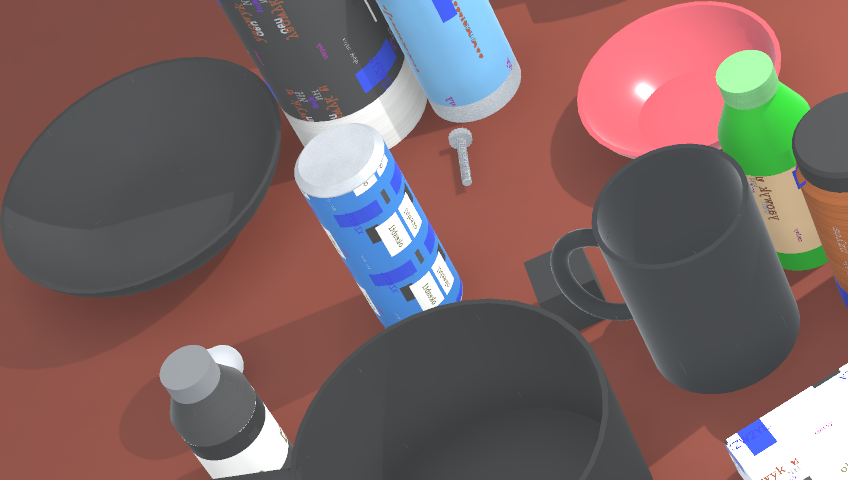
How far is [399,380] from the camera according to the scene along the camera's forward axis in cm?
125.0

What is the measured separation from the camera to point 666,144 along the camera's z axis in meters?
1.370

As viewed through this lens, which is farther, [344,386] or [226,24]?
[226,24]

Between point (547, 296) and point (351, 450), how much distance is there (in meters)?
0.141

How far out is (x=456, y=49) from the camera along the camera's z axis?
140.4cm

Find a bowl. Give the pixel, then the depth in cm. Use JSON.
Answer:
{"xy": [143, 178], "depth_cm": 152.0}

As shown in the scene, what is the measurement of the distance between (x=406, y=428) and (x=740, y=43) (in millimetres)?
315

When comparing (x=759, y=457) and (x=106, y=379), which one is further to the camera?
(x=106, y=379)

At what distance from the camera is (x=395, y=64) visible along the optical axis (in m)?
1.436

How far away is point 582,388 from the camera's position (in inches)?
48.61

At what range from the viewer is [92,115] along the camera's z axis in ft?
5.029

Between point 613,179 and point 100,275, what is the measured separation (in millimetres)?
395

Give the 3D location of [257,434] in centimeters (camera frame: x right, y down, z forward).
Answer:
(-9.1, 10.7, 127.8)

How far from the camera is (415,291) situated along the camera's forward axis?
1.318 meters

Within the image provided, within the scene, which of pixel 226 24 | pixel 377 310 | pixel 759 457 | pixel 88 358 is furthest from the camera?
pixel 226 24

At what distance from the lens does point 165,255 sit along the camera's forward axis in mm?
1465

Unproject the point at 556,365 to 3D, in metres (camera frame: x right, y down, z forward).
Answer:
(0.070, 0.066, 1.234)

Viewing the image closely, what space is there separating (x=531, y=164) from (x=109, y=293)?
0.872 ft
